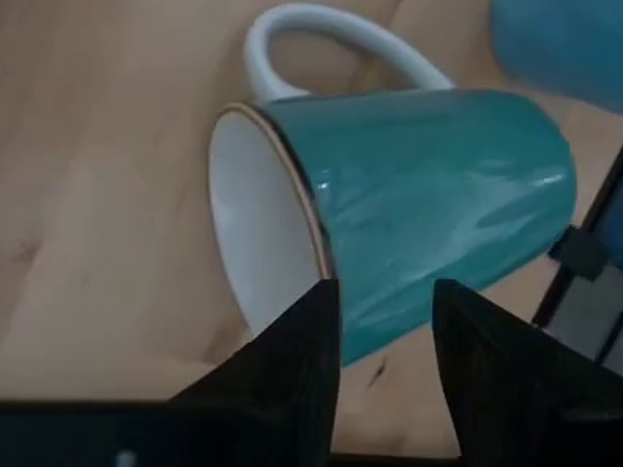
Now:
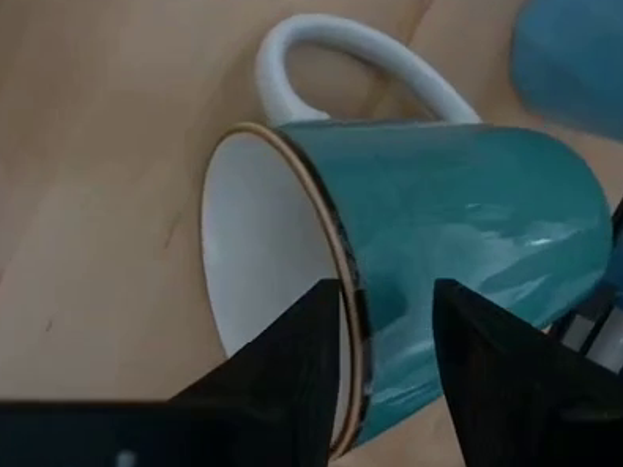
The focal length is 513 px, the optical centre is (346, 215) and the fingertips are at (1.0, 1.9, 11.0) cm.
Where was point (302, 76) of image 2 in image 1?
[285, 59]
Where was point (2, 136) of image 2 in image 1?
[37, 119]
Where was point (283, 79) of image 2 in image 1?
[265, 63]
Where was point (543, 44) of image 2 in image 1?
[515, 18]
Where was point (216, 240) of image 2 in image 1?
[223, 203]
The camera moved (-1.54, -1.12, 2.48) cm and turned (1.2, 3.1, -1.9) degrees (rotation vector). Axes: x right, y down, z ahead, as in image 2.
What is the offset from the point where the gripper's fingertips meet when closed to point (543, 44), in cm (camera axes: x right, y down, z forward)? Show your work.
Same point in image 1: (515, 18)
Lens distortion: small
Corrected for the turn = (515, 18) rotated by (-1.2, -3.1, 1.9) degrees = (490, 38)
Disparity in x = 490 - 543 = -53 px
Pixels from centre = 490 - 346 = 144 px
Depth = (focal length * move right - pixels from centre * move ahead) / disparity = (513 * (-1.54) - 144 * 2.48) / (-53) = (-790.02 - 357.12) / (-53) = -1147.14 / (-53) = 21.6 cm
Right of the camera = (x - centre x) * depth / focal length = (543 - 346) * 21.6 / 513 = 8.3 cm
Down from the camera = (y - centre y) * depth / focal length = (44 - 215) * 21.6 / 513 = -7.2 cm
Offset = (right, down, depth) - fingertips = (8.3, -7.2, 21.6) - (1.0, 1.9, 11.0) = (7.3, -9.1, 10.6) cm
Is that point where the fingertips would close? no
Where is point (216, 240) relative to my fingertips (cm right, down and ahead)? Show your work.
Same point in image 1: (223, 203)
Lens distortion: small
Corrected for the turn = (223, 203) rotated by (-1.2, -3.1, 1.9) degrees = (194, 209)
Disparity in y = 209 - 240 = -31 px
Pixels from centre = 209 - 215 = -6 px
Depth = (focal length * move down - pixels from centre * move ahead) / disparity = (513 * (-1.12) - (-6) * 2.48) / (-31) = (-574.56 - (-14.88)) / (-31) = -559.68 / (-31) = 18.1 cm
Right of the camera = (x - centre x) * depth / focal length = (216 - 346) * 18.1 / 513 = -4.6 cm
Down from the camera = (y - centre y) * depth / focal length = (240 - 215) * 18.1 / 513 = 0.9 cm
Offset = (right, down, depth) - fingertips = (-4.6, 0.9, 18.1) - (1.0, 1.9, 11.0) = (-5.6, -1.0, 7.1) cm
Is that point where the fingertips would close? no
